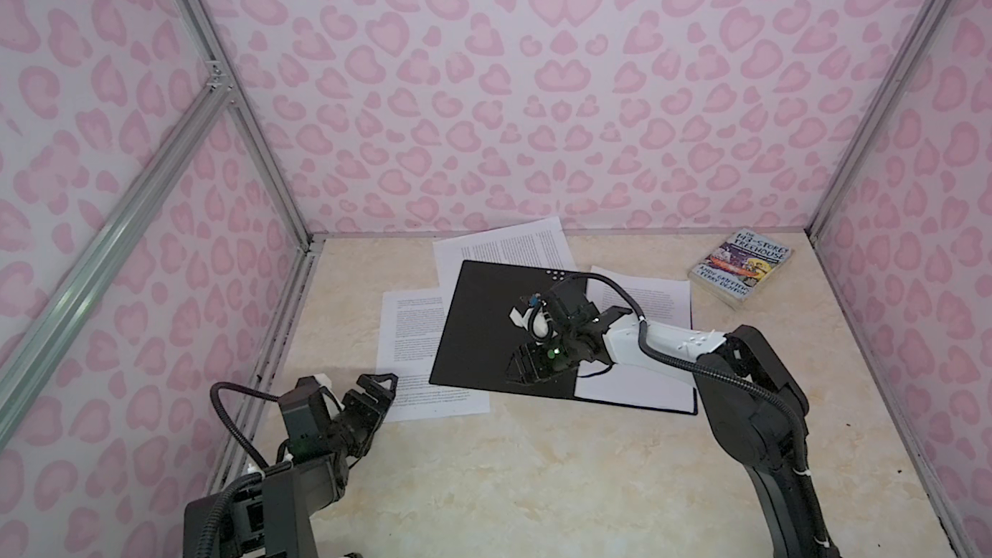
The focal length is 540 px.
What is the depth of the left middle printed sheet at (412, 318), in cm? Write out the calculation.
Physical size: about 13.3 cm
Edges: (379, 318), (445, 318)
Size in pixels = 445 - 379 = 66 px
Distance from the camera = focal length * physical size / size in pixels = 540 * 13.3 / 66 = 108.8 cm
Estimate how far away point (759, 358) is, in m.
0.592
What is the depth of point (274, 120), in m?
1.038
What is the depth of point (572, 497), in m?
0.863
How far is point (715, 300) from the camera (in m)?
1.113
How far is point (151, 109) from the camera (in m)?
0.801
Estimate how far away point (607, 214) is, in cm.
123.2
